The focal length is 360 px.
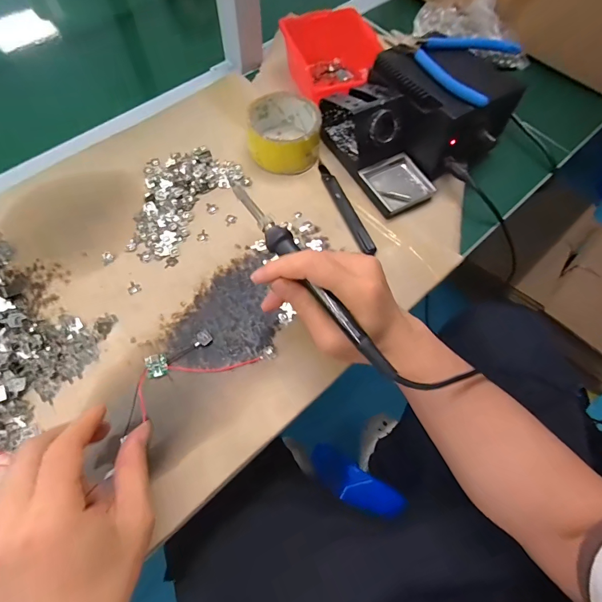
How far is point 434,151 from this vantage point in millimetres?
405

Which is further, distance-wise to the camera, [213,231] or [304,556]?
[304,556]

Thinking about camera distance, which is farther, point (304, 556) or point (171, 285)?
point (304, 556)

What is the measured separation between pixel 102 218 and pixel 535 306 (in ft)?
3.579

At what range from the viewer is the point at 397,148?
1.423ft

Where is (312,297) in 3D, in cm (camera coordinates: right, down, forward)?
(0.9, -0.2, 27.4)

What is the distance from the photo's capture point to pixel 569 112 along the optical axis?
0.563 m

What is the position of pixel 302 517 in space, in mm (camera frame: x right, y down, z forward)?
(3, 312, 516)

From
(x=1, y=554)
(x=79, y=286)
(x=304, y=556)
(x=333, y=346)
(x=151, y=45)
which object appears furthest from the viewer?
(x=151, y=45)

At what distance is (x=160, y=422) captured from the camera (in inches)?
12.48

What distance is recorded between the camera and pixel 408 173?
43.6cm

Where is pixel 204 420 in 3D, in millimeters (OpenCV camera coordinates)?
(-87, 107, 322)

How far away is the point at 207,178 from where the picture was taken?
0.422m

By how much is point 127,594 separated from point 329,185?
403 millimetres

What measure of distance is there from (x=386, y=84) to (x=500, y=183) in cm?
21.1

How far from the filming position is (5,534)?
18.4 cm

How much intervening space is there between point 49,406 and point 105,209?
8.55 inches

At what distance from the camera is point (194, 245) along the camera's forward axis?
15.42 inches

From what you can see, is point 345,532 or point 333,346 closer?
point 333,346

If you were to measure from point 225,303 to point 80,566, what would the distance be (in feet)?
0.744

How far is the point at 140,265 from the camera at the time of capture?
1.243 feet

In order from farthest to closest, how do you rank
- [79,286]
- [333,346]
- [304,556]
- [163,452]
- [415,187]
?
1. [304,556]
2. [415,187]
3. [79,286]
4. [163,452]
5. [333,346]

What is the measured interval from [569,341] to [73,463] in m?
1.209
